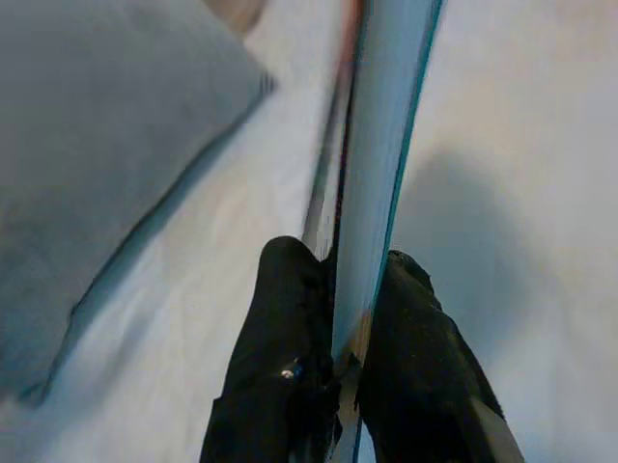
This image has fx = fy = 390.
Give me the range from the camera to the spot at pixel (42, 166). 0.285 meters
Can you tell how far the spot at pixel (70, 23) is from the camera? 0.309 meters
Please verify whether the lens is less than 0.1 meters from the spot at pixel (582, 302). no
